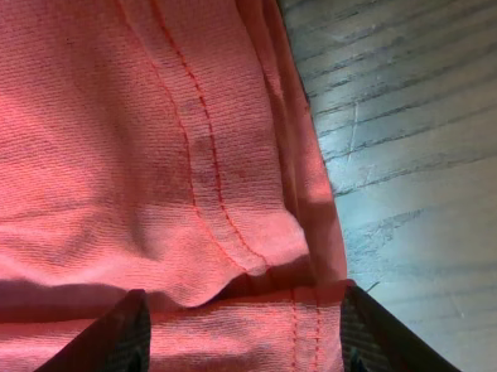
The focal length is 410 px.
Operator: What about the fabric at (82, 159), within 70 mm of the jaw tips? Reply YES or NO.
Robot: YES
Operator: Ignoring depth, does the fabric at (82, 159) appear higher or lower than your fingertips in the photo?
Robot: higher
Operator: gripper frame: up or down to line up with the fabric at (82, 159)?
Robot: up
